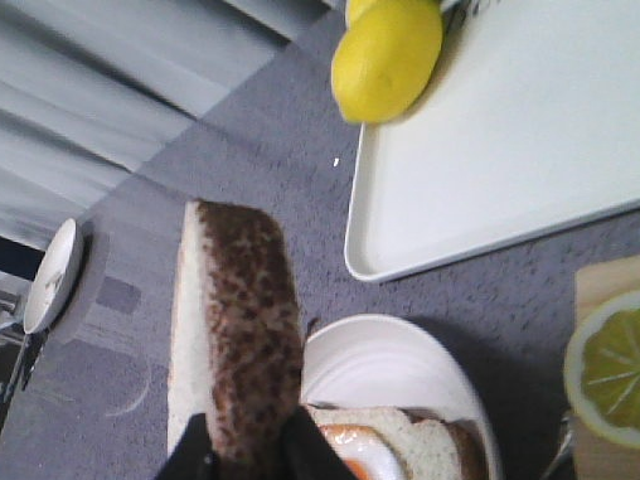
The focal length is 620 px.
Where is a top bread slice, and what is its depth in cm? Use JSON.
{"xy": [441, 459], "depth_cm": 27.0}
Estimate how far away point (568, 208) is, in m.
0.289
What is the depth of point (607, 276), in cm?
24.6
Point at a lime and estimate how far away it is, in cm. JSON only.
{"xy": [606, 368], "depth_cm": 22.9}
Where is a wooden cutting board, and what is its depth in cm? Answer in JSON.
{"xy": [612, 471], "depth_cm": 21.7}
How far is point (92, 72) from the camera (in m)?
0.766
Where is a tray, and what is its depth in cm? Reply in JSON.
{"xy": [522, 144], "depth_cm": 32.9}
